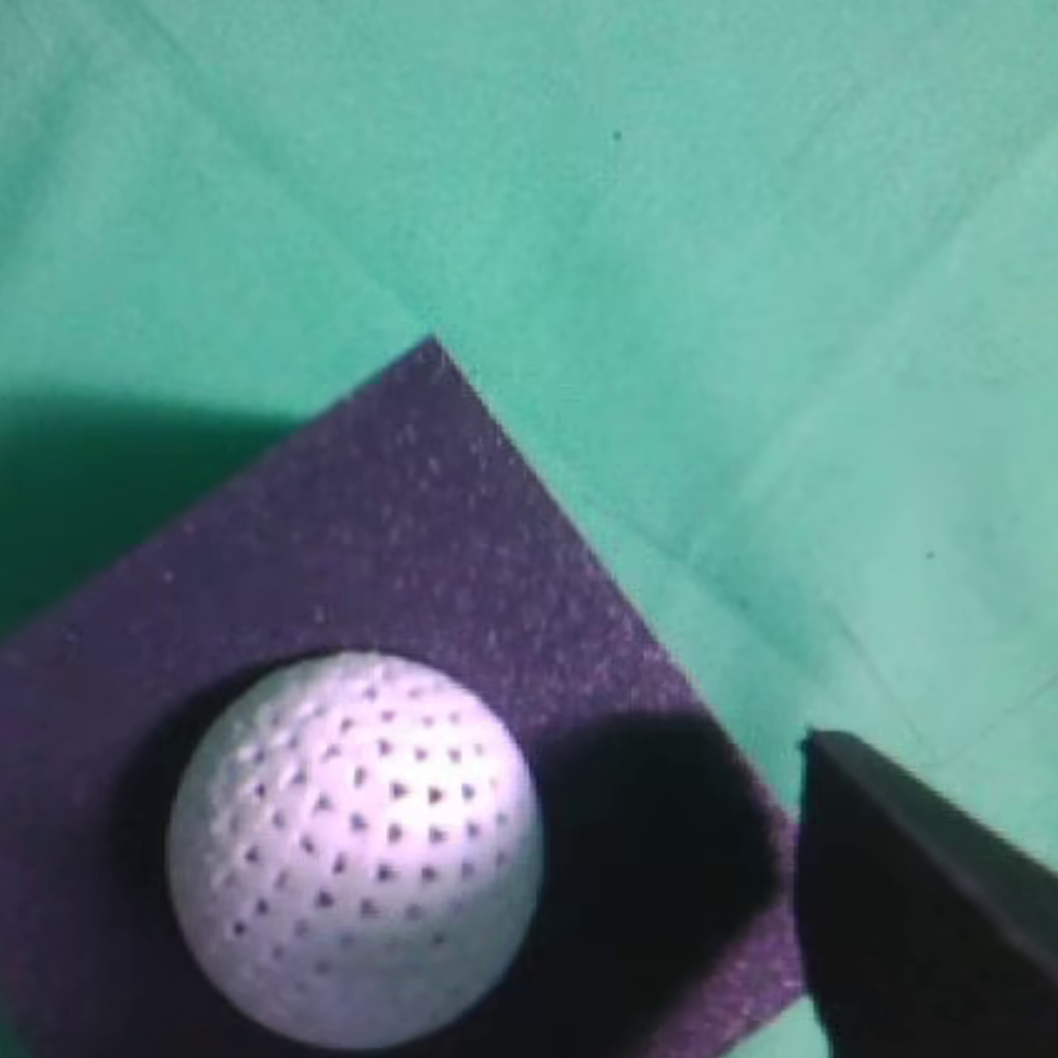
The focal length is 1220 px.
(1) How wide must the gripper open to fit around the ball located at (358, 849)?
Solution: 4.0 cm
(2) I want to know how far the ball located at (358, 849) is from the camera.
Solution: 12.2 cm
